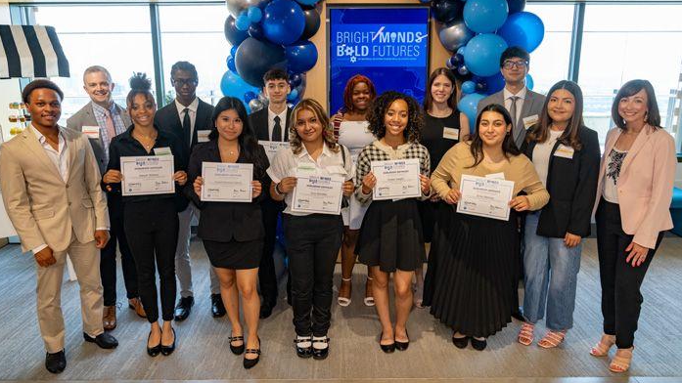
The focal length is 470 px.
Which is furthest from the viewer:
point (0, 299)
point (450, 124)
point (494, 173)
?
point (0, 299)

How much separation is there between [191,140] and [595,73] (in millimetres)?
5024

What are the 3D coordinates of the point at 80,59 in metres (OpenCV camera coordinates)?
(-3.22, -1.64, 5.74)

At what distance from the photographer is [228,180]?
2.58 meters

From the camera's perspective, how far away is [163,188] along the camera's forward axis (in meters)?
2.69

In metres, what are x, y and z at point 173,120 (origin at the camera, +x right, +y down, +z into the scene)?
(-1.18, -0.50, 3.27)

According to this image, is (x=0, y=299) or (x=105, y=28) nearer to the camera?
(x=0, y=299)

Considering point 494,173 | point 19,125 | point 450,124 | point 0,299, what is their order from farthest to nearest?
point 19,125 → point 0,299 → point 450,124 → point 494,173

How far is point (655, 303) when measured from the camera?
3729 mm

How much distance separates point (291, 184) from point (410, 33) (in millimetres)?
2417

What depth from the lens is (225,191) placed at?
8.52 ft

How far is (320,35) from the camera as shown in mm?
4317

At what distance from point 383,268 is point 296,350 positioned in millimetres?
770

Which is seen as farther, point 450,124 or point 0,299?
point 0,299

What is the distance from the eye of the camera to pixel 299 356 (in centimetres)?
287

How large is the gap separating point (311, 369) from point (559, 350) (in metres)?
1.59

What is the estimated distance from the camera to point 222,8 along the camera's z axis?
565 centimetres

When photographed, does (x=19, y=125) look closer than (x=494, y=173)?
No

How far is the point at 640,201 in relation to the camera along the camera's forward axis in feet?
8.40

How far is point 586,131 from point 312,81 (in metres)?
2.51

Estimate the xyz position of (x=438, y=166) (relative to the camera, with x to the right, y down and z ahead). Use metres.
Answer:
(0.60, -0.15, 2.87)

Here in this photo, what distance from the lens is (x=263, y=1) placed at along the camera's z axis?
145 inches

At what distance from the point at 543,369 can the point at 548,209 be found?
953mm
